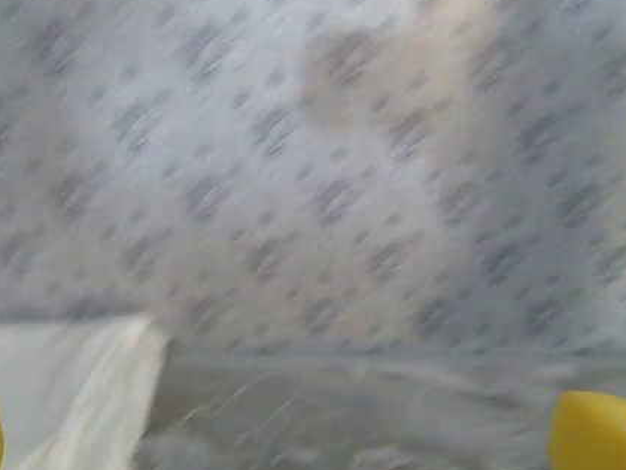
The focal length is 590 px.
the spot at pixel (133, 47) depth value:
0.434m.
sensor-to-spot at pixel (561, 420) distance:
0.096m.
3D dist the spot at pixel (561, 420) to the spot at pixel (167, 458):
0.432m.
